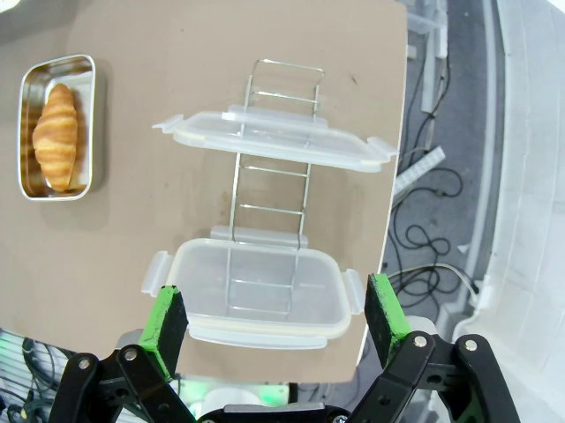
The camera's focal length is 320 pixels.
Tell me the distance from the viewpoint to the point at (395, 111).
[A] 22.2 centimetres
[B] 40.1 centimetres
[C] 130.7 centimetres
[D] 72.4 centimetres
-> B
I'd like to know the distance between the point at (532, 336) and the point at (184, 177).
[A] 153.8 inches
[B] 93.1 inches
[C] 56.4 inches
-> C
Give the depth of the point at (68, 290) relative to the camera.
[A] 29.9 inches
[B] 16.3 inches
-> B
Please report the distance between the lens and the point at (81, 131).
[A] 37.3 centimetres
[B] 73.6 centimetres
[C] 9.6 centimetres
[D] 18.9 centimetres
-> A
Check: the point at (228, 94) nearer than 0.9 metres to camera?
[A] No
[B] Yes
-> B
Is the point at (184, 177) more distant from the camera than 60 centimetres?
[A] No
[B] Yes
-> A
